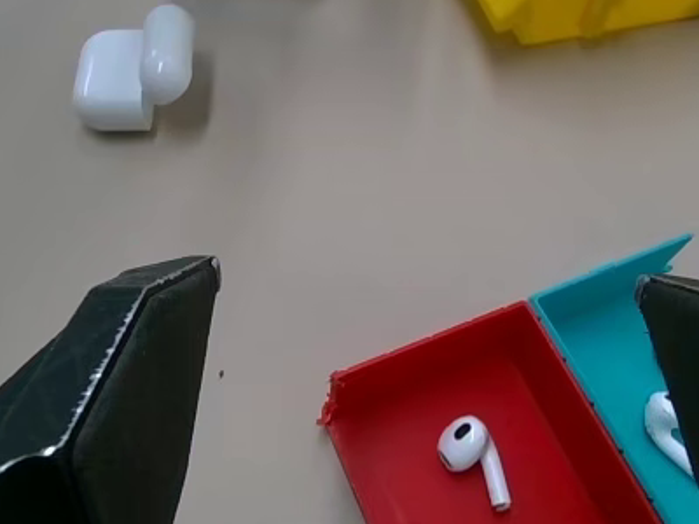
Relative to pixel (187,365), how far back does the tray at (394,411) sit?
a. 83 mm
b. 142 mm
b
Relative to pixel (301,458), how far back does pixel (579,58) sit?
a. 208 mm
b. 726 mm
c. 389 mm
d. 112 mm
d
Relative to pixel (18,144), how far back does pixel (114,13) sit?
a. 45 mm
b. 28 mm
a
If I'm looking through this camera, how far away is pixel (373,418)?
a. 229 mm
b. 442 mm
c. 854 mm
a
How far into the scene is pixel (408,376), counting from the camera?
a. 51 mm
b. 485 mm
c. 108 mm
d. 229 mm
d
